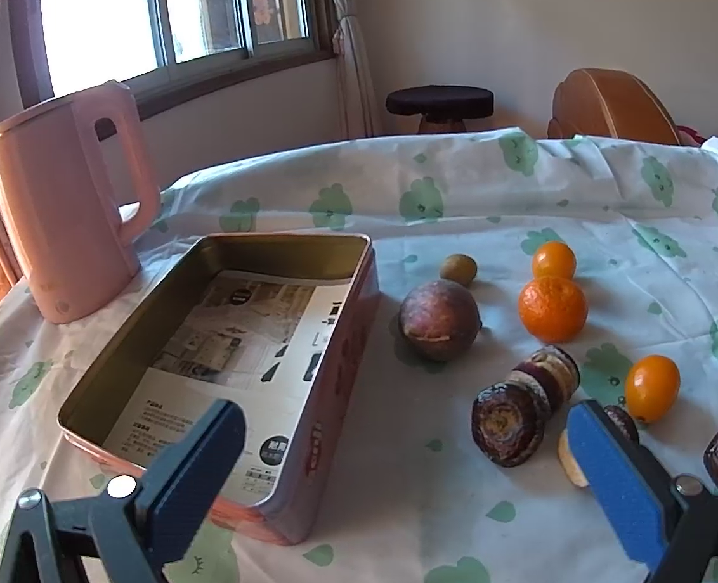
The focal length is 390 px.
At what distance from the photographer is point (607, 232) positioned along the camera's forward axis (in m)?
0.321

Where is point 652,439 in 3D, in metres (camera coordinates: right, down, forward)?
(0.158, 0.082, 0.155)

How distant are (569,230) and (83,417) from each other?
42.5cm

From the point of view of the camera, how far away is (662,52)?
1495mm

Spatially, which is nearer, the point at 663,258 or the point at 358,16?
the point at 663,258

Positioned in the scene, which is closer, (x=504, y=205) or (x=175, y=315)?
(x=175, y=315)

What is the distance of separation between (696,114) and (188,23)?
290.8 cm

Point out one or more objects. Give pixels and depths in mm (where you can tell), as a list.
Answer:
- mandarin (553, 307): 212 mm
- smaller orange kumquat (554, 260): 258 mm
- pink kettle (68, 203)
- pink tin box (347, 355): 213 mm
- small greenish fruit (458, 269): 277 mm
- dull purple round fruit (439, 320): 208 mm

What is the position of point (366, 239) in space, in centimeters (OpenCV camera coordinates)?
(0.5, -3.6, 26.8)

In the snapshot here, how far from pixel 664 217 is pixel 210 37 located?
1.741m

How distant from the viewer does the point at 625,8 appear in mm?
1443

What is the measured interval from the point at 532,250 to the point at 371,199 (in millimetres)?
168

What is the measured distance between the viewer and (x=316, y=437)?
0.168m

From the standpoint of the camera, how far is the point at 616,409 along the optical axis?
5.83 inches

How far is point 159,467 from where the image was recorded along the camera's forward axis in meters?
0.074

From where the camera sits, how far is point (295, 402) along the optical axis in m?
0.219

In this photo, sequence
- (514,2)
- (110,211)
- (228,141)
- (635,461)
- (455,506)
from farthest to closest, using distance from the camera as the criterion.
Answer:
(514,2) > (228,141) > (110,211) > (455,506) > (635,461)

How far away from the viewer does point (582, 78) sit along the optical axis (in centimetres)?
118.1
